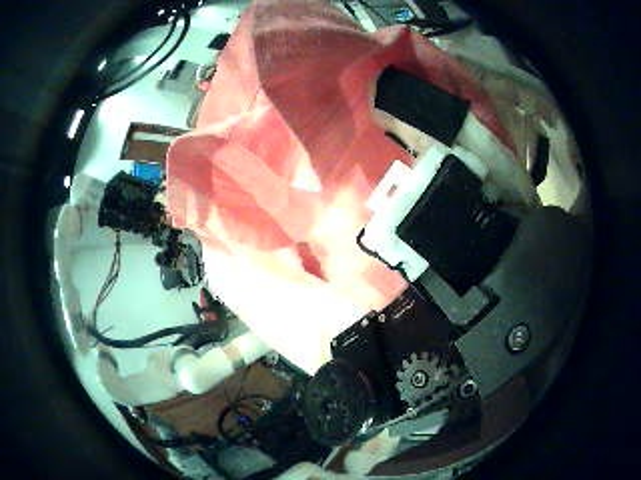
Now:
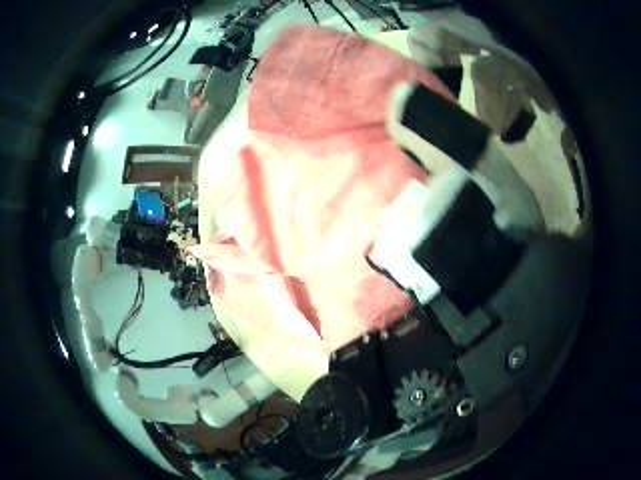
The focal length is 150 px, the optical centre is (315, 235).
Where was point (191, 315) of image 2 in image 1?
[175, 292]
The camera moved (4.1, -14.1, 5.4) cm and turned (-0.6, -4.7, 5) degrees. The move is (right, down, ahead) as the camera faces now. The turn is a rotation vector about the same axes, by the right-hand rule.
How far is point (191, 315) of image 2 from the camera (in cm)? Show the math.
In image 1: (175, 292)
Lens distortion: too large to triangulate
Estimated depth: about 147.4 cm
